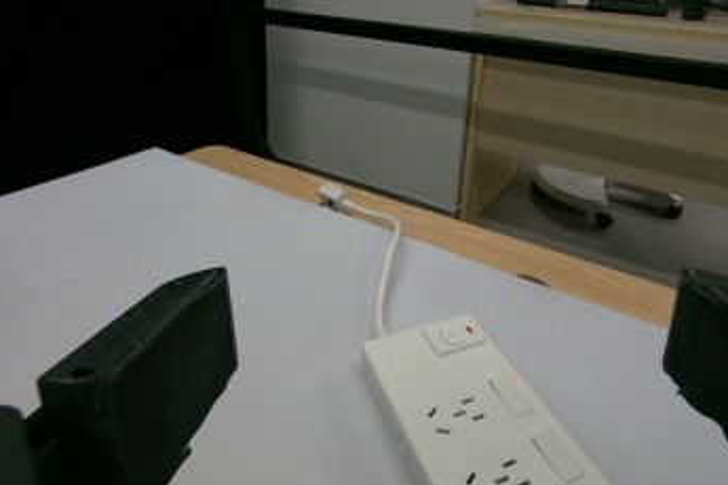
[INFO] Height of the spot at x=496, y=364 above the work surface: 2.5cm
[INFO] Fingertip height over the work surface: 17.8cm
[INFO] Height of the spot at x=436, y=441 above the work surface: 2.3cm
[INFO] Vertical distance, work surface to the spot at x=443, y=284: 0.0cm
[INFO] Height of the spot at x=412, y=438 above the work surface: 2.2cm
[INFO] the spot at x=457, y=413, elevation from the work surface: 2.3cm
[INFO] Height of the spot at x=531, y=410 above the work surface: 2.4cm
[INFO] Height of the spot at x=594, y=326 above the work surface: 0.0cm
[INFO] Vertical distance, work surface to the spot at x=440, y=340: 2.5cm
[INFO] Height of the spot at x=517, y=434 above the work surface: 2.3cm
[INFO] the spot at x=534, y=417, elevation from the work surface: 2.4cm
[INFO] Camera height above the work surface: 24.3cm
